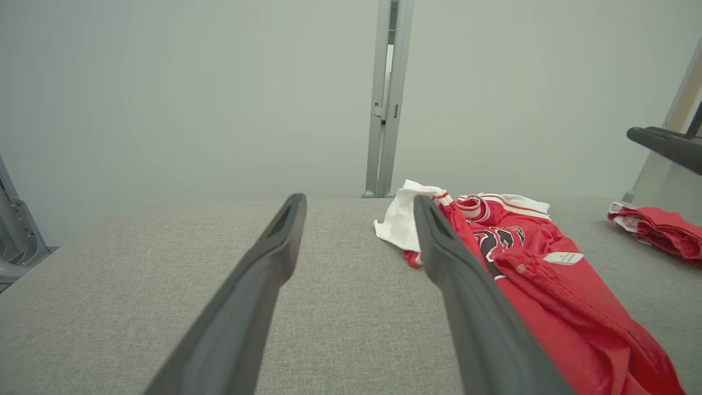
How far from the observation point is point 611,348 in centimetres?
19.4

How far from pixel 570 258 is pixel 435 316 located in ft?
0.48

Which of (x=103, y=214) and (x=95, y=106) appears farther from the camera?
(x=103, y=214)

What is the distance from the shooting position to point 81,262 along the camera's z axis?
31.2 cm

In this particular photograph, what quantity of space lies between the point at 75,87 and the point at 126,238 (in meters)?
0.53

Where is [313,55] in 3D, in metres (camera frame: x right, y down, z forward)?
(-0.086, -0.322, 0.651)

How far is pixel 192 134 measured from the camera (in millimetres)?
693

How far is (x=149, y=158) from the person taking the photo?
0.70m

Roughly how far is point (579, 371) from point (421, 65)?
66.6cm

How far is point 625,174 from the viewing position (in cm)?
89.6

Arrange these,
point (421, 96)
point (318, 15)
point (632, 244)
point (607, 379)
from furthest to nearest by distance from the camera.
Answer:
point (421, 96) → point (318, 15) → point (632, 244) → point (607, 379)

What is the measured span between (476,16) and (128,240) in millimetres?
839

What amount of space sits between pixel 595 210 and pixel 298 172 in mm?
679

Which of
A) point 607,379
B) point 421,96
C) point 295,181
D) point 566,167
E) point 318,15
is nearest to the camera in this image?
point 607,379

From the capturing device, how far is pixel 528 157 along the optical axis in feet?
2.70

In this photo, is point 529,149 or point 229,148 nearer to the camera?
point 229,148

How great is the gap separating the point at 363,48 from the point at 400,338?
0.64m

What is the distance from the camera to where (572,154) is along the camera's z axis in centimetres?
83.9

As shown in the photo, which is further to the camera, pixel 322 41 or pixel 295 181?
pixel 295 181

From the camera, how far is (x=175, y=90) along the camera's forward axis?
64.5cm

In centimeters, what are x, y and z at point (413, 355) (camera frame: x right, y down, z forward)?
(5.4, 14.2, 22.2)

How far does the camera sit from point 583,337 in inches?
8.36

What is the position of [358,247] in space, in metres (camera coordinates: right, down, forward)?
(0.012, 0.077, 0.345)
